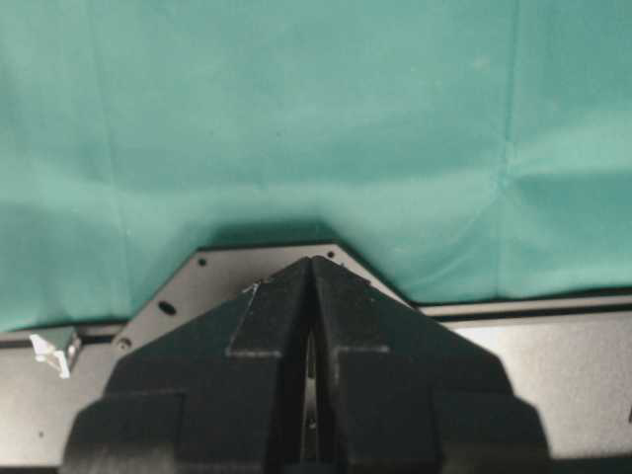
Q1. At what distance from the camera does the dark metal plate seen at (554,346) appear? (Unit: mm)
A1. ~450 mm

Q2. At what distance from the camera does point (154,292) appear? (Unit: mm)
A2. ~408 mm

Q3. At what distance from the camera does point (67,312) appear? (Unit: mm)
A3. ~426 mm

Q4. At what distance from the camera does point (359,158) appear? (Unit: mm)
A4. ~385 mm

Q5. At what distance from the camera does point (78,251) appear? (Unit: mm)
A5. ~407 mm

